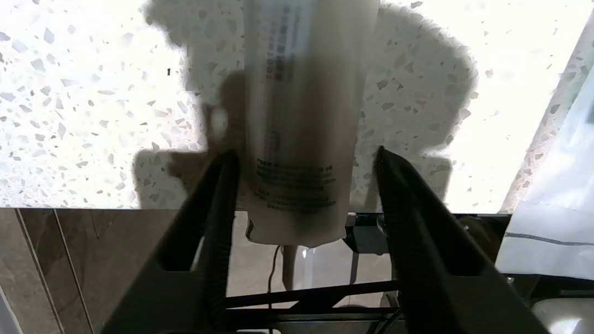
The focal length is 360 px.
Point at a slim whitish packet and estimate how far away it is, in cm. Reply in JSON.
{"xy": [301, 117], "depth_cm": 11.4}
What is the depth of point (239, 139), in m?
0.124
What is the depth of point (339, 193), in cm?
12.9
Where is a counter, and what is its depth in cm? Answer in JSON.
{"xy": [38, 89], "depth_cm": 11.7}
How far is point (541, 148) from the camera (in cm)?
12.3
